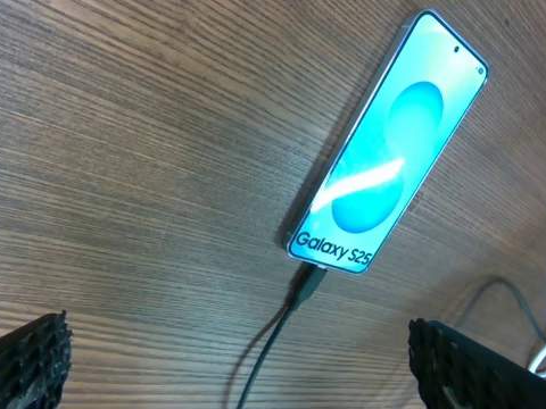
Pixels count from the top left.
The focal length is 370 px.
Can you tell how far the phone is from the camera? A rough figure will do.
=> Depth: 20cm.
